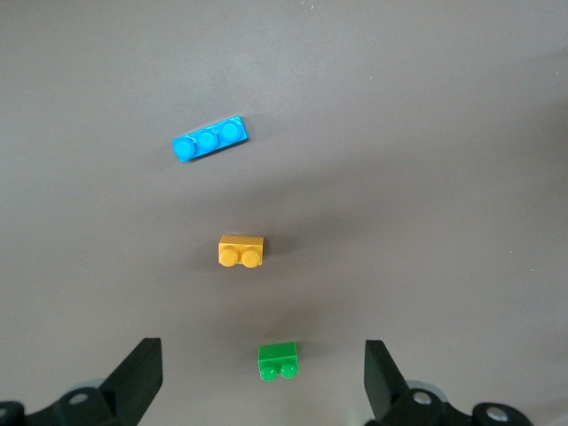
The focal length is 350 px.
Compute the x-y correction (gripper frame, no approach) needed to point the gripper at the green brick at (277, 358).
Move the gripper 5 mm left and 194 mm down.
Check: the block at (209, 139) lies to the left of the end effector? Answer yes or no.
Yes
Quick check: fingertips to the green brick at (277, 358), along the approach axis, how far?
About 361 mm, forward only.
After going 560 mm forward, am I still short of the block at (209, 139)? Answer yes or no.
No
